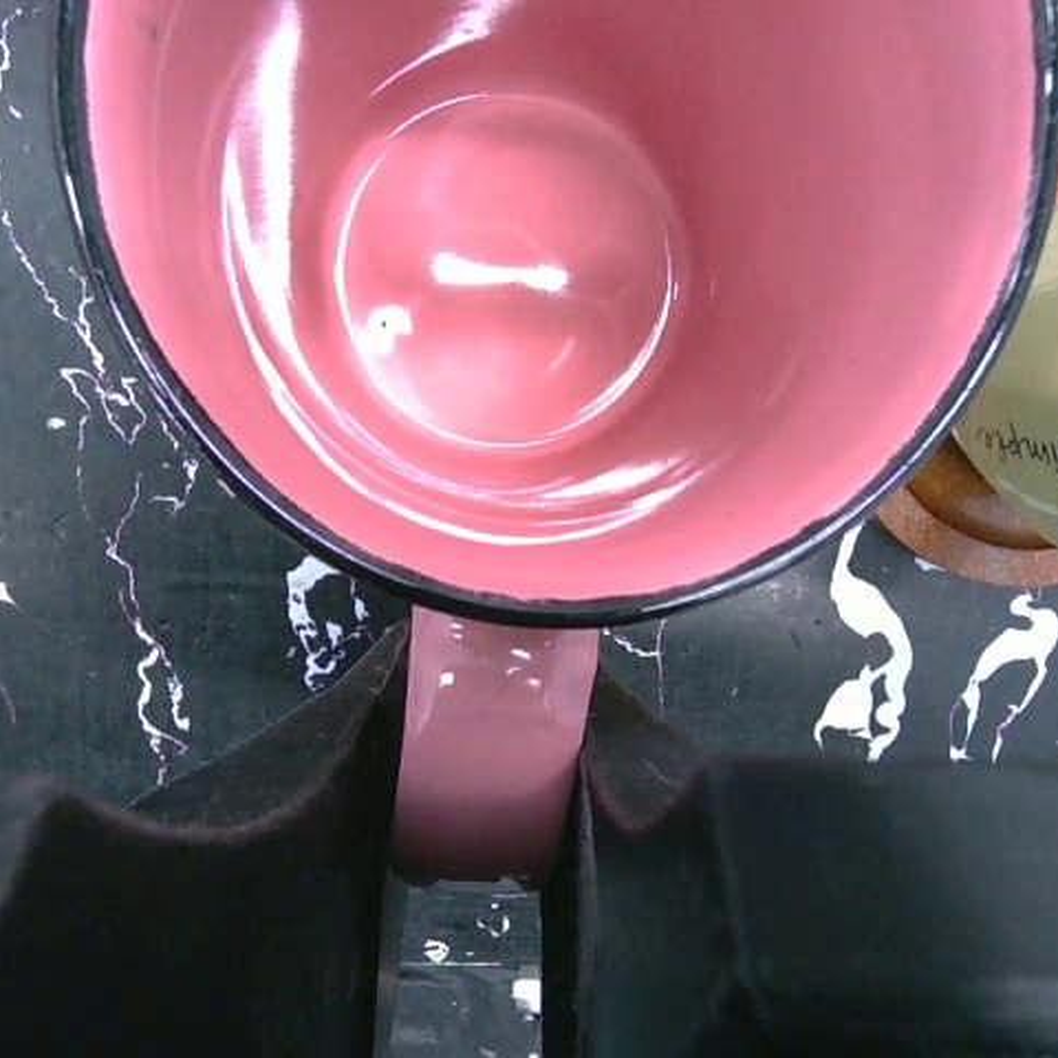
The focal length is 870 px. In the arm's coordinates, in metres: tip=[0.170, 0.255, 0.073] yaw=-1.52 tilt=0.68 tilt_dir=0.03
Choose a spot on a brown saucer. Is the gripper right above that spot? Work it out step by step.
Brown saucer: pixel (946, 516)
Spot straight below the gripper: (481, 634)
Offset right in the image ≈ 0.111 m
Offset up in the image ≈ 0.012 m
Image right, in the arm's axes = (cos(yaw), sin(yaw)) = (cos(-1.52), sin(-1.52)) = (0.051, -0.999)
Image up, in the arm's axes = (-sin(yaw), cos(yaw)) = (0.999, 0.051)
Move = offset right × image right + offset up × image up = 0.111 × (0.051, -0.999) + 0.012 × (0.999, 0.051) = (0.018, -0.110) m
Target = tip + move = (0.170, 0.255) + (0.018, -0.110) = (0.188, 0.145) m
Length of the move = √(0.018² + (-0.110)²) = 0.111 m
Lined up (within 0.02 m)? 0.111 ≥ 0.02, so no
